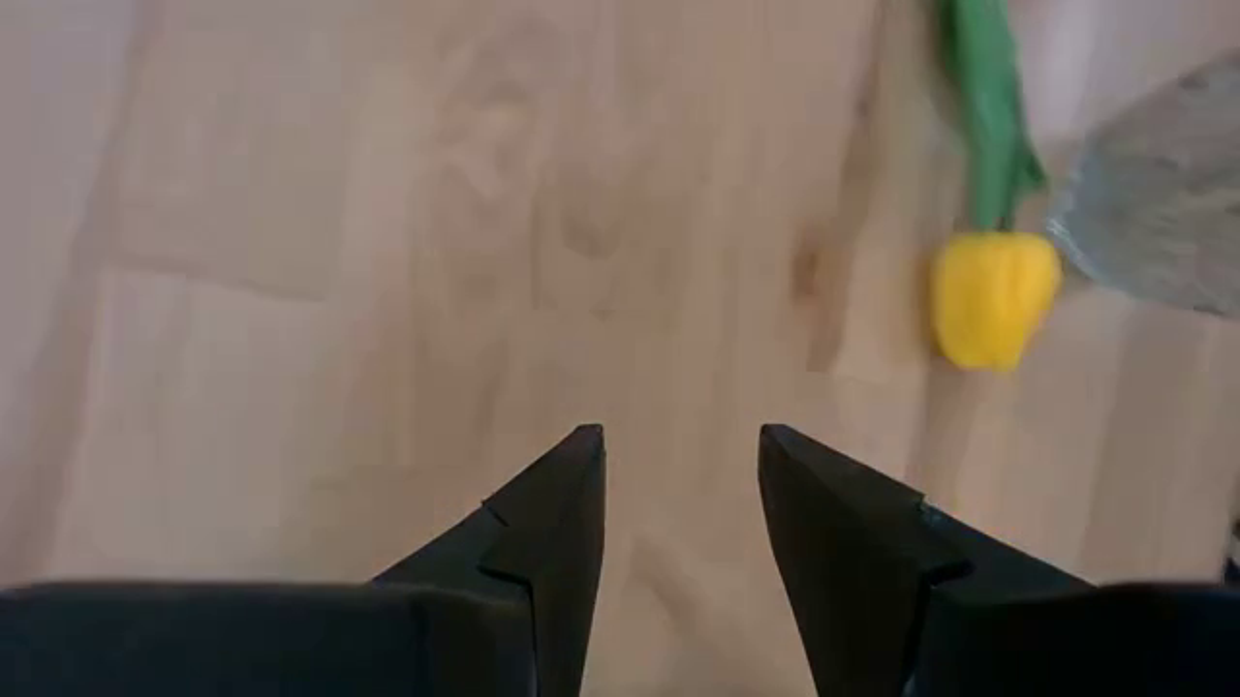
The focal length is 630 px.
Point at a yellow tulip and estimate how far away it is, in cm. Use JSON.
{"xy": [996, 268], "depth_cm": 18.4}
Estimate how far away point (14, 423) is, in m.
0.14
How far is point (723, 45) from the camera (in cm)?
18.7
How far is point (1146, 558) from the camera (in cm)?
25.8
